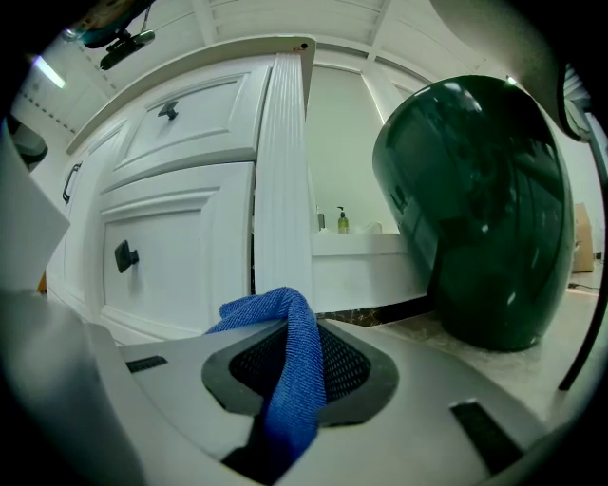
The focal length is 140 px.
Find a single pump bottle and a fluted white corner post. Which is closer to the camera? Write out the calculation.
Single pump bottle: pixel (342, 219), depth ≈ 81.1 cm
Fluted white corner post: pixel (280, 171), depth ≈ 12.8 cm
Depths: 12.8 < 81.1
Closer to the camera: fluted white corner post
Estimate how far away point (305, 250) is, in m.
0.126
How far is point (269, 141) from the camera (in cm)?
12.9
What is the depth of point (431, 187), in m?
0.304
